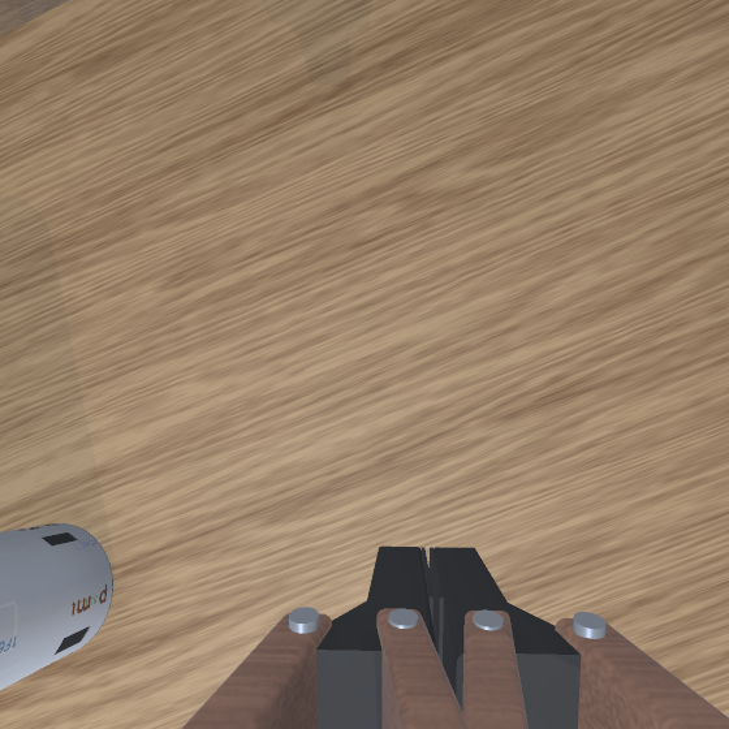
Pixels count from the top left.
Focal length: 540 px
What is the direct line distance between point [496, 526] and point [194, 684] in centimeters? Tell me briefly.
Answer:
Approximately 16.8cm.
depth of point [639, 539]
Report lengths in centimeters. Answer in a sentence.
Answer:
That's 24.8cm.
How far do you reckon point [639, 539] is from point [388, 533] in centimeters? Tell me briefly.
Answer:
Just about 11.6cm.
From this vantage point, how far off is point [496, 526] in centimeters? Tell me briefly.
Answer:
Close to 25.8cm.
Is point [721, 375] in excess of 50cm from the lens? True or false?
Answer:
False
